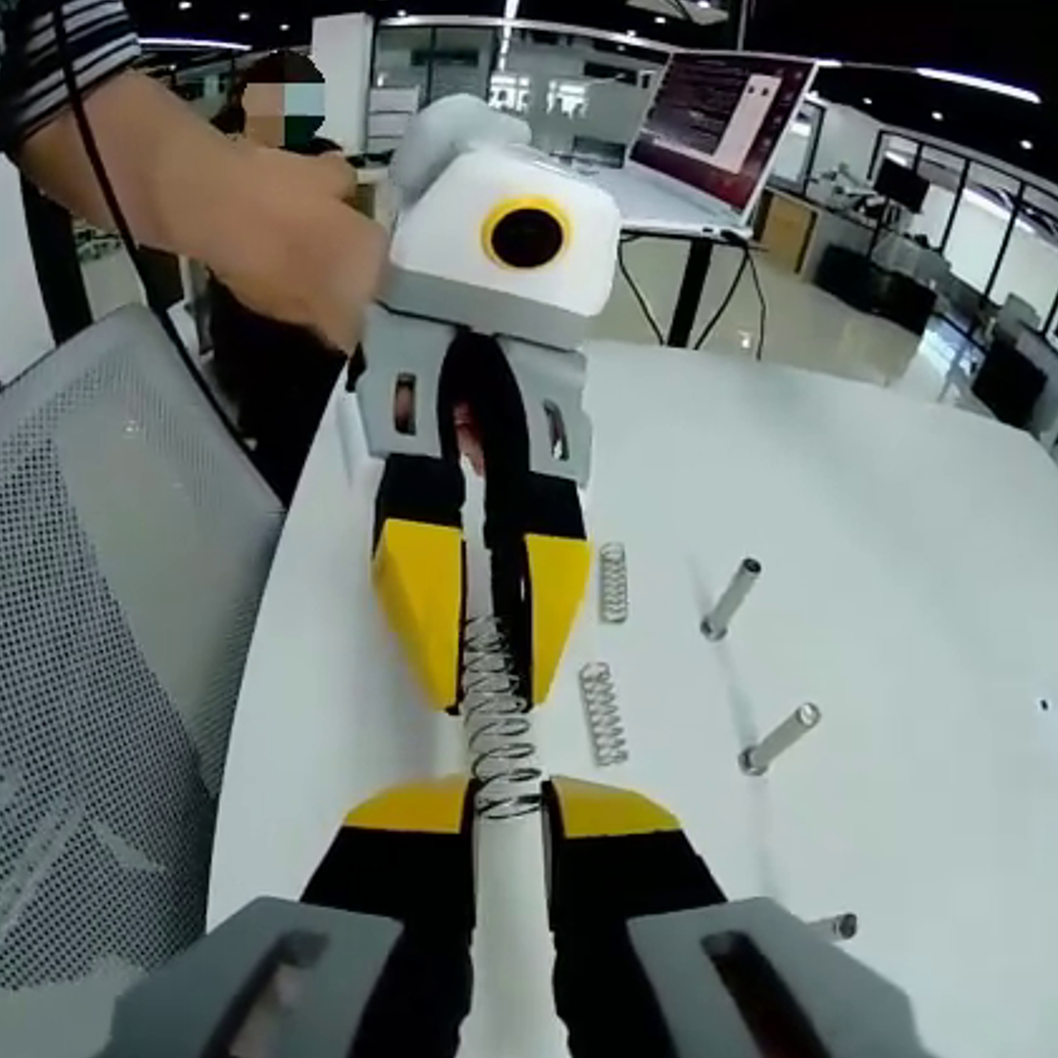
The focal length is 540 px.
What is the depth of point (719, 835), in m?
0.22
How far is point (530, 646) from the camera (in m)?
0.14
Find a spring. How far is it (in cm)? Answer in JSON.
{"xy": [505, 769], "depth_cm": 12.2}
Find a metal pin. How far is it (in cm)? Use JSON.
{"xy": [756, 756], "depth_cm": 23.8}
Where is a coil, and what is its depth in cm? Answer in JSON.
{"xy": [610, 555], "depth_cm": 34.5}
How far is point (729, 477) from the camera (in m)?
0.43
